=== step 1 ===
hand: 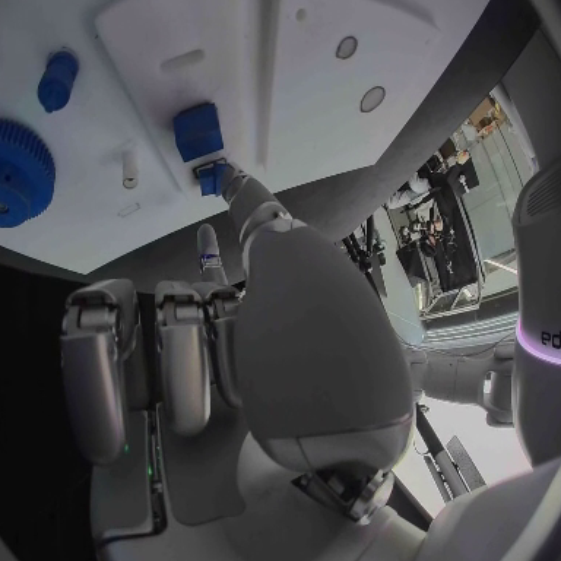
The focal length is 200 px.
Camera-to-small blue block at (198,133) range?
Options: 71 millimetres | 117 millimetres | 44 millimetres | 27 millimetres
71 millimetres
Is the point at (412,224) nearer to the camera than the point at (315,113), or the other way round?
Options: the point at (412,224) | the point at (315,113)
the point at (315,113)
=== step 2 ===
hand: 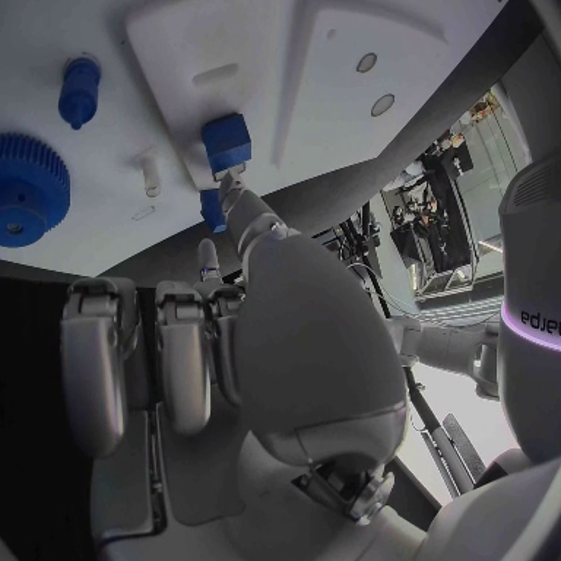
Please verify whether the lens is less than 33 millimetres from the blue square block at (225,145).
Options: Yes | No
No
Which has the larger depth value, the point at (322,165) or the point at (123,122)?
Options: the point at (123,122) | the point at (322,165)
the point at (322,165)
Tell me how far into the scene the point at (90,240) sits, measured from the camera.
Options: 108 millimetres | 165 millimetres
108 millimetres
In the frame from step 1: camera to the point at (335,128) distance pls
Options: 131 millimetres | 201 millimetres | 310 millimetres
131 millimetres
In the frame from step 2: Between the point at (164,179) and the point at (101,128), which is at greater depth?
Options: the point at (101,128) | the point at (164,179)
the point at (164,179)
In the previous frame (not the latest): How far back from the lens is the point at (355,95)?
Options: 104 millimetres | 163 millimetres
104 millimetres
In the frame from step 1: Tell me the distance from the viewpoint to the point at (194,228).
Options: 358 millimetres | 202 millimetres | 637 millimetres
202 millimetres
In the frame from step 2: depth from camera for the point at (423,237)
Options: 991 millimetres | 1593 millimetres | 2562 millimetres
2562 millimetres
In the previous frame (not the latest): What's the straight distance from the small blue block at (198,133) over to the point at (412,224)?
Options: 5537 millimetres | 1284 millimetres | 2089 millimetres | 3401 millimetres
3401 millimetres
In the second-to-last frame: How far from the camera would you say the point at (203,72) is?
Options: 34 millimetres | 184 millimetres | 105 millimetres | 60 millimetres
60 millimetres
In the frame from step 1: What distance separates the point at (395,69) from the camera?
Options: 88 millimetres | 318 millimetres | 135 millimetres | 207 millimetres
88 millimetres
